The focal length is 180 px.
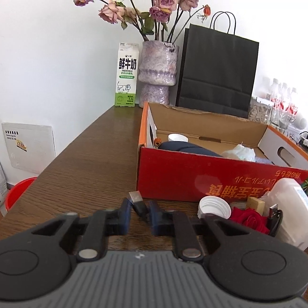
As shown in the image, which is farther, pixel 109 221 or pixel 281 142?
pixel 281 142

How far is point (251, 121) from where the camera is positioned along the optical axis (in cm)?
39.8

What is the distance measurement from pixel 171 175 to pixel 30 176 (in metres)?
1.13

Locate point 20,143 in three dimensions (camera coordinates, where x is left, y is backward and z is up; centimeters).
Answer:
(78.3, -83.2, 7.0)

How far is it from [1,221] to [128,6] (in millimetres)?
732

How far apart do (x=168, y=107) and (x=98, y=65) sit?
1.453 ft

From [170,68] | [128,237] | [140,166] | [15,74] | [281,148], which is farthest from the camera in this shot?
[15,74]

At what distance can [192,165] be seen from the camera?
0.619 feet

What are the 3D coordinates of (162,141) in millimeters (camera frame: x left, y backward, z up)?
(-19, -378, 27)

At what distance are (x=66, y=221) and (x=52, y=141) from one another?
88.8 centimetres

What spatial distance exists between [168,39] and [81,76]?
15.76 inches

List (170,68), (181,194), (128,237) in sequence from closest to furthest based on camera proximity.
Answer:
(128,237), (181,194), (170,68)

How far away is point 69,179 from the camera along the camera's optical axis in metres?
0.23

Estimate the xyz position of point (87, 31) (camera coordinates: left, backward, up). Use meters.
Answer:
(0.261, -0.566, 0.511)

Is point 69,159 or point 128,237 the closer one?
point 128,237

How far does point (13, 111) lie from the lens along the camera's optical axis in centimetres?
74.7

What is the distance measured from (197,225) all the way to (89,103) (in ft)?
2.44

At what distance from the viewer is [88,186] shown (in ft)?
0.74

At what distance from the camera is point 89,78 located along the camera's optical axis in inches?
26.15

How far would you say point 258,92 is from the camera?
2.080 ft

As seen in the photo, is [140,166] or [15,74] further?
[15,74]

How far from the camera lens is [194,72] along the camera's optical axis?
21.00 inches

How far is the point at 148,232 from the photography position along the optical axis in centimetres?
17.4
